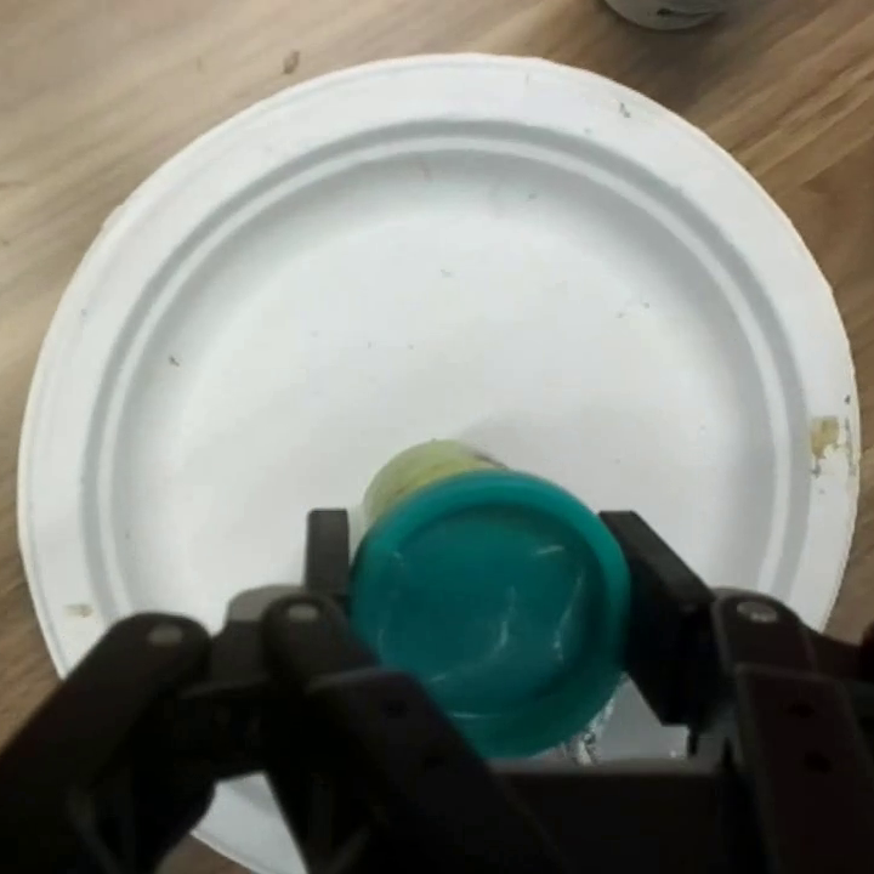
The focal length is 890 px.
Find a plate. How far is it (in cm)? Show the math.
Location: (458, 253)
Opposite edges: (34, 378), (841, 327)
Span in the image = √((841 − 34)² + (378 − 327)²) = 809 px
Actual span ≈ 20.5 cm
Depth = focal length × actual span ÷ span in the image = 890 × 20.5 ÷ 809 = 22.6 cm
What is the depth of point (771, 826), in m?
0.08
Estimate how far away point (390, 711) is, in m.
0.10
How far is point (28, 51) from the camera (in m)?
0.22
